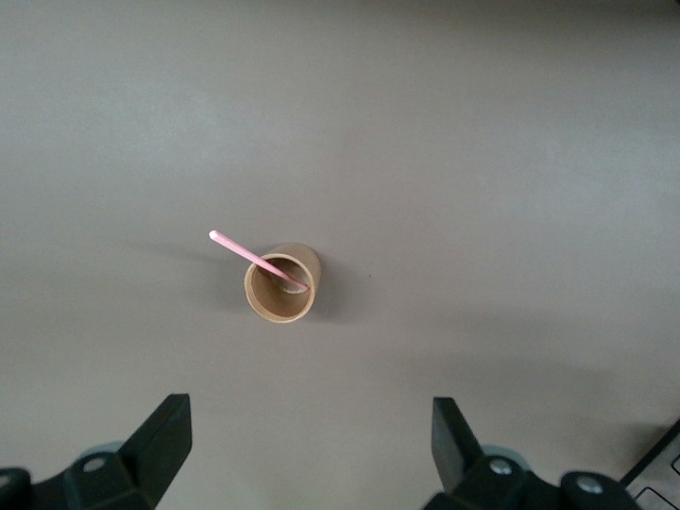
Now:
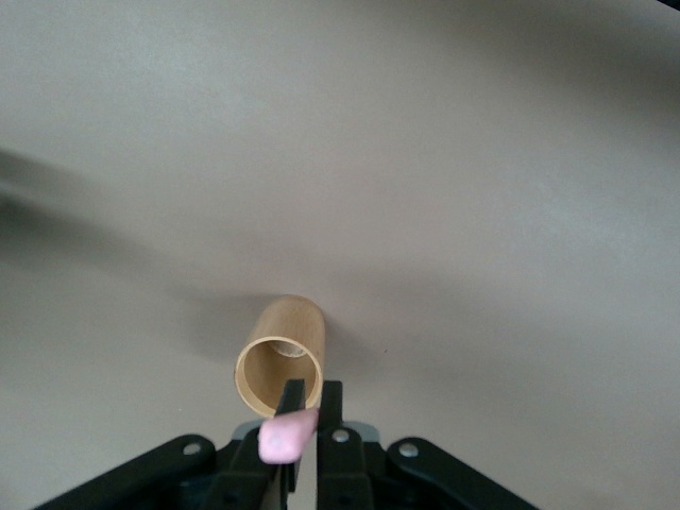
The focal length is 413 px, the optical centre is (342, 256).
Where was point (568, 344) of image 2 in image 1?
[527, 237]
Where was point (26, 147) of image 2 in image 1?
[60, 171]
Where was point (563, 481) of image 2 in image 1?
[559, 364]
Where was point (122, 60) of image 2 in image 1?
[117, 88]
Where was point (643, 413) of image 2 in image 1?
[612, 286]
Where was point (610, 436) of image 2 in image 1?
[589, 313]
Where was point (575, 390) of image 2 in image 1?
[545, 277]
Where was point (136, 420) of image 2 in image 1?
[181, 378]
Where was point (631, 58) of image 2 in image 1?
out of view
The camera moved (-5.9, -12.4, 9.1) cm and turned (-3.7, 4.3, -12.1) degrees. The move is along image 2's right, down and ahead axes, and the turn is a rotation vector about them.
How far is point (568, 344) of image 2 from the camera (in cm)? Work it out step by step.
Same point in image 1: (527, 237)
Lens distortion: small
With the camera's turn undone = (527, 237) rotated by (3.7, -4.3, 12.1) degrees = (494, 246)
Shift in y = 246 − 344 = -98 px
Pixels from centre = 246 − 256 = -10 px
Depth = (focal length × move down − pixels from centre × move ahead) ÷ shift = (413 × (-12.4) − (-10) × 9.1) ÷ (-98) = (-5121.2 − (-91)) ÷ (-98) = -5030.2 ÷ (-98) = 51.3 cm
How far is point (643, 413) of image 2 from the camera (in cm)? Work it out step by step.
Same point in image 1: (612, 286)
Lens distortion: small
With the camera's turn undone = (612, 286) rotated by (3.7, -4.3, 12.1) degrees = (560, 309)
Shift in y = 309 − 413 = -104 px
Pixels from centre = 309 − 256 = 53 px
Depth = (focal length × move down − pixels from centre × move ahead) ÷ shift = (413 × (-12.4) − 53 × 9.1) ÷ (-104) = (-5121.2 − 482.3) ÷ (-104) = -5603.5 ÷ (-104) = 53.9 cm
